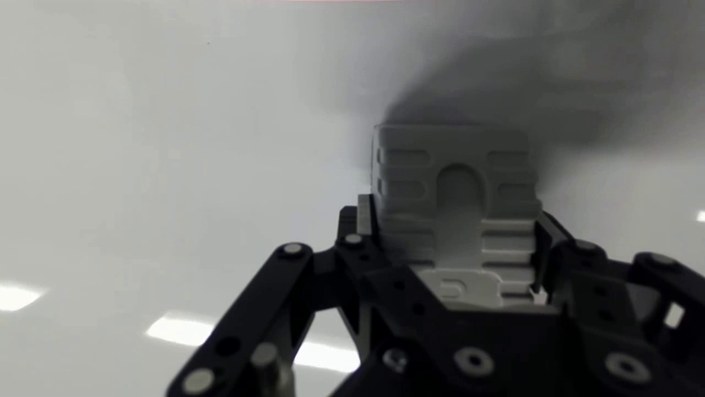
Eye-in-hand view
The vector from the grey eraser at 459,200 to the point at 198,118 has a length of 13.1 centimetres.
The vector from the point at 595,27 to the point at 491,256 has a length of 10.3 centimetres.
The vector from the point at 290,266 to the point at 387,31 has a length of 11.1 centimetres.
